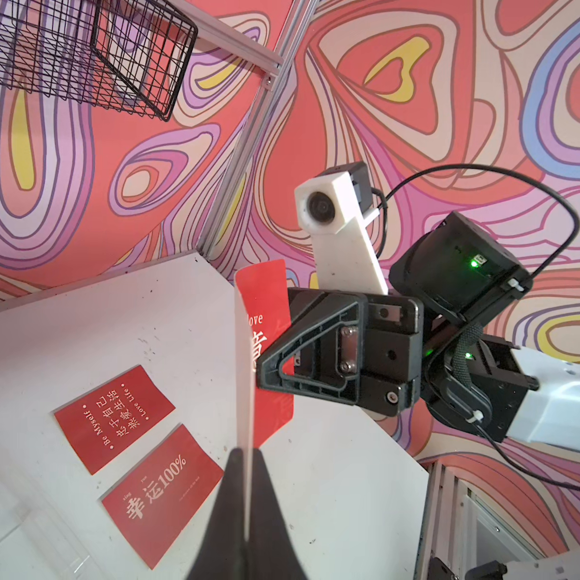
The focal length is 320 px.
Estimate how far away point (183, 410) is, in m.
0.528
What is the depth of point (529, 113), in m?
0.489
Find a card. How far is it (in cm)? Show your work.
Location: (104, 421)
Edge pixels: (92, 390), (133, 441)
Size in pixels = sqrt((133 - 92)**2 + (441 - 390)**2) = 65 px
Real size ~ 9.3 cm
Depth = focal length * real size / size in pixels = 320 * 9.3 / 65 = 45.8 cm
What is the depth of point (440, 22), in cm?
52.8
